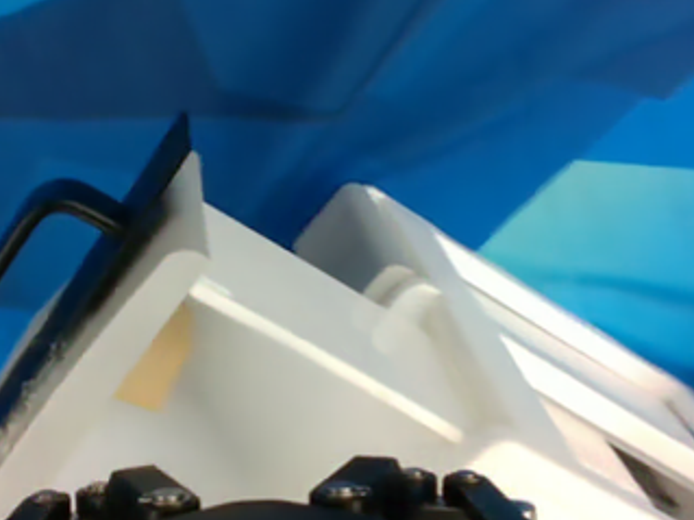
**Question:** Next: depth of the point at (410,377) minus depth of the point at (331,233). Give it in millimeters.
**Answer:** around -134 mm

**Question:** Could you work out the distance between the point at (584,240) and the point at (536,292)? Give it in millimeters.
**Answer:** around 35 mm

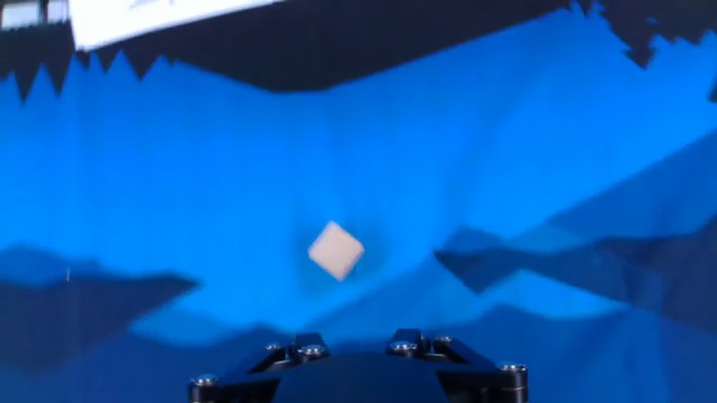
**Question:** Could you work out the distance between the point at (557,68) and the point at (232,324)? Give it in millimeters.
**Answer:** around 303 mm

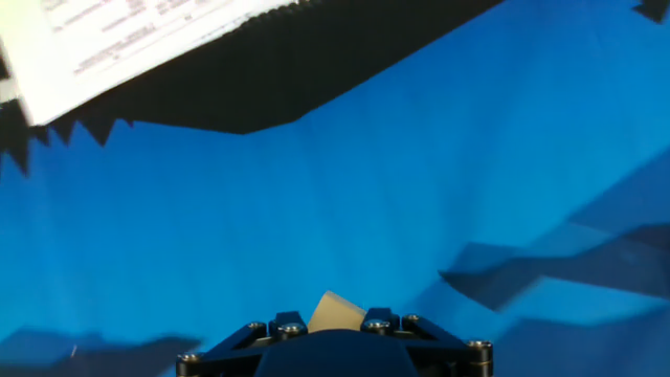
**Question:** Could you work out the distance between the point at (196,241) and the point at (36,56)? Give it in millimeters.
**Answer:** around 197 mm

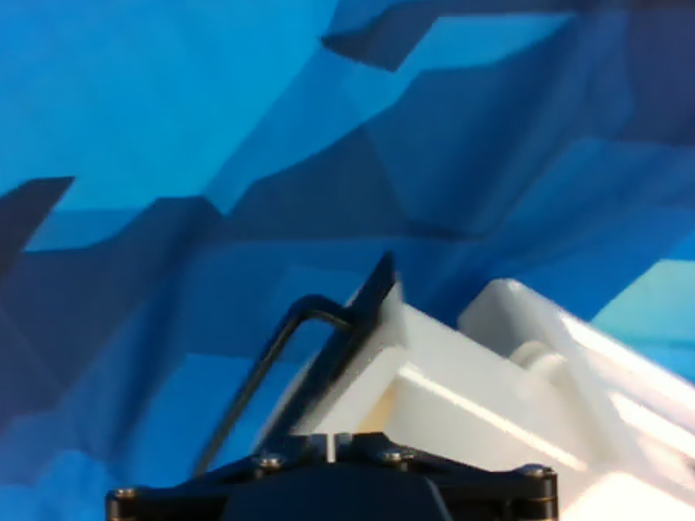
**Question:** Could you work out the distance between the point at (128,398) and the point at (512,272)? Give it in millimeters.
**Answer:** around 279 mm

